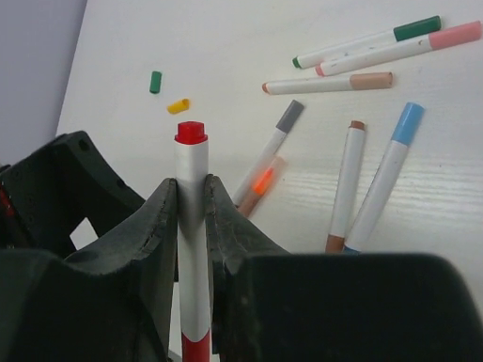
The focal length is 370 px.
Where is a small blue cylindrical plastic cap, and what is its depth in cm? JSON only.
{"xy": [405, 131], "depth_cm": 26.7}
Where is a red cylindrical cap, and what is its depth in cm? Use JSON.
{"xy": [190, 132], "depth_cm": 13.6}
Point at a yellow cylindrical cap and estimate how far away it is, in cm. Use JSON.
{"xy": [181, 105], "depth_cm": 45.9}
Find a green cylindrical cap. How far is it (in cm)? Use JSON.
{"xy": [432, 23], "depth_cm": 26.9}
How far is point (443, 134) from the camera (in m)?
0.26
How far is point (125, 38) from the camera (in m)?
0.62
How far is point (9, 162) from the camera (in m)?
0.70
